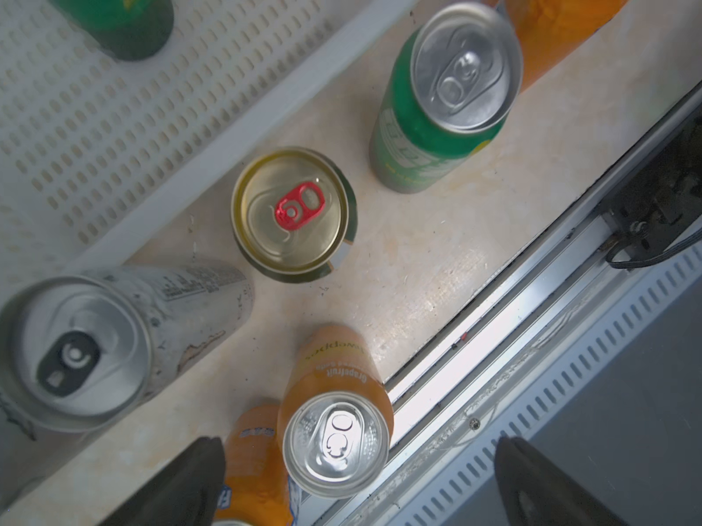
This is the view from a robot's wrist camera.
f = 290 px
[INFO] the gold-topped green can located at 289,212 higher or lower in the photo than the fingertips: Higher.
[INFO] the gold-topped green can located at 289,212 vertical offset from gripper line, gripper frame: 0.051m up.
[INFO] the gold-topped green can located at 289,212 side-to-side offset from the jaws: 0.027m left.
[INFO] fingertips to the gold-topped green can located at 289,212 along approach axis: 0.071m.
